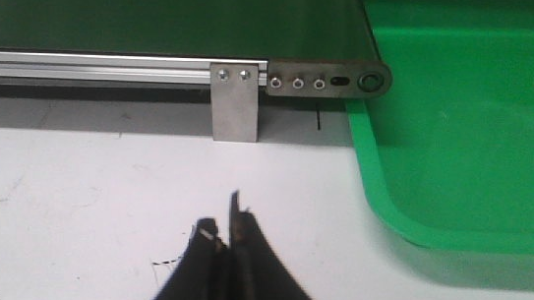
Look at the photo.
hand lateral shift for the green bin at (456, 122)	Right 18.1 centimetres
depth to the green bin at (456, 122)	38.0 centimetres
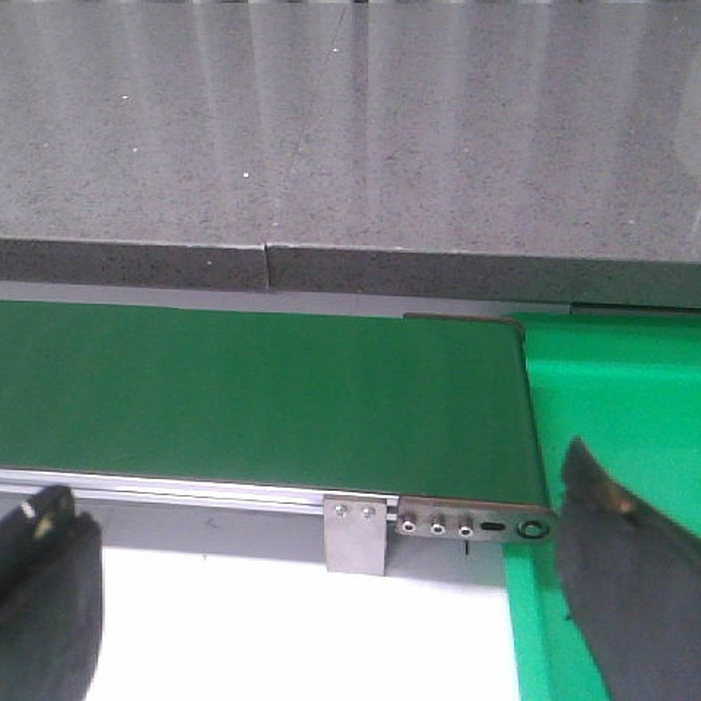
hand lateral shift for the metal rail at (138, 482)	Left 9.7 centimetres
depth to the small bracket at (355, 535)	39.4 centimetres
